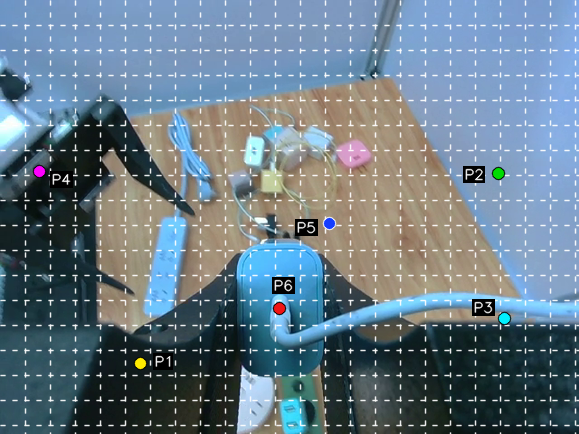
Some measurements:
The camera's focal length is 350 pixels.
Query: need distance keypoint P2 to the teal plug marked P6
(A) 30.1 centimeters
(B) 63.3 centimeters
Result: (B)
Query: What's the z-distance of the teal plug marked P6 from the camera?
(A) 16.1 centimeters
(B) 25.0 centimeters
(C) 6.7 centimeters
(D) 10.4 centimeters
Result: (D)
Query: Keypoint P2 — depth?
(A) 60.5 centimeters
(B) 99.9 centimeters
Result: (A)
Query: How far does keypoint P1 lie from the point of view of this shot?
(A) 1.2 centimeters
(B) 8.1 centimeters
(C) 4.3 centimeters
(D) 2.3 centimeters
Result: (C)
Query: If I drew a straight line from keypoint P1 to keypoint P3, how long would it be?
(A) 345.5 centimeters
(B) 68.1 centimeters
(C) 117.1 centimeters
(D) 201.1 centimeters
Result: (B)
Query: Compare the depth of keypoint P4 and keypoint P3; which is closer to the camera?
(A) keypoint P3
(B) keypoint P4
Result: (B)
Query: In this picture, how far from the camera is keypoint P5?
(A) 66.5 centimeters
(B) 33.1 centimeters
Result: (A)
